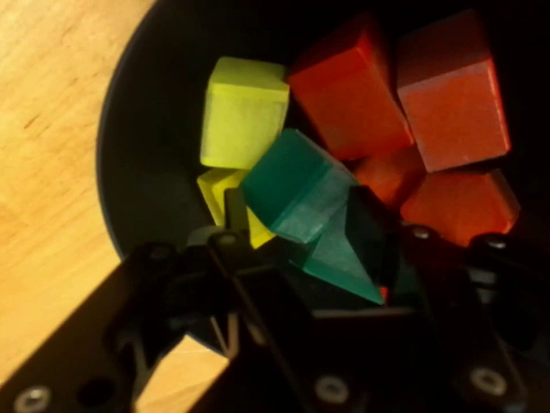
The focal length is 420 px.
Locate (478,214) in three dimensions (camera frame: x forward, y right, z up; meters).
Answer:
(0.171, 0.079, -0.003)

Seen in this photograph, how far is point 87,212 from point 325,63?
14.2cm

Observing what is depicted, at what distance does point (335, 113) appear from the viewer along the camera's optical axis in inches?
6.28

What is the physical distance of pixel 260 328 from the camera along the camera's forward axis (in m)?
0.080

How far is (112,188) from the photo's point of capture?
0.506 feet

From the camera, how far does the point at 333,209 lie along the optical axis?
160 mm

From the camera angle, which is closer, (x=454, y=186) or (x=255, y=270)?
(x=255, y=270)

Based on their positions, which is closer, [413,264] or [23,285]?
[413,264]

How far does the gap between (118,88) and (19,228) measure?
5.09 inches

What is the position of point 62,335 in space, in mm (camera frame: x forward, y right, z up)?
(82, -43, -26)

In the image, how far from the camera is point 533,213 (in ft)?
0.638

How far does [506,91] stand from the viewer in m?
0.175

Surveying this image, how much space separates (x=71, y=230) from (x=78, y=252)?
0.014m

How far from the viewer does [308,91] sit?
157 millimetres

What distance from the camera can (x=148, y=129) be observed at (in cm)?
16.2

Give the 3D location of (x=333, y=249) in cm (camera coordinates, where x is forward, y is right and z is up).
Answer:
(16.7, 2.3, -1.7)

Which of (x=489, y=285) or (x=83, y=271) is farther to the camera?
(x=83, y=271)

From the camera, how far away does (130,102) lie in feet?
0.482

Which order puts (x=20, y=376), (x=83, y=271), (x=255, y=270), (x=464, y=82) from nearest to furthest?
(x=20, y=376) → (x=255, y=270) → (x=464, y=82) → (x=83, y=271)

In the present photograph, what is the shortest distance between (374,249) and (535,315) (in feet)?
0.149

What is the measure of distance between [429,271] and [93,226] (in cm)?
17.5

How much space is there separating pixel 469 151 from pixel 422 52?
0.128ft

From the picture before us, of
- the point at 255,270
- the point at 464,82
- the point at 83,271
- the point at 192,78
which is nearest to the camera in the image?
the point at 255,270
